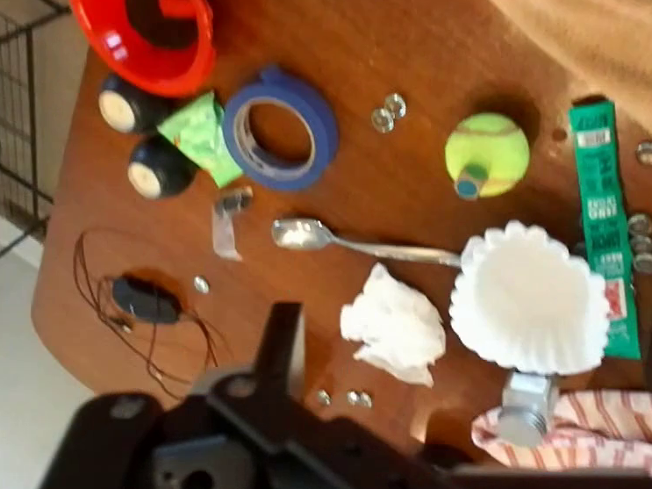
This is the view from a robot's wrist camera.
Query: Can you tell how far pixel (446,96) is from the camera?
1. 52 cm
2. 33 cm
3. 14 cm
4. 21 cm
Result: 1
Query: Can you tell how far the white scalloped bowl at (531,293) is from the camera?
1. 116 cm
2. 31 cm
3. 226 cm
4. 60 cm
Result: 4
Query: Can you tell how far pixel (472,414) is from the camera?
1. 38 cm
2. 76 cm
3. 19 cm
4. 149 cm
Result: 2
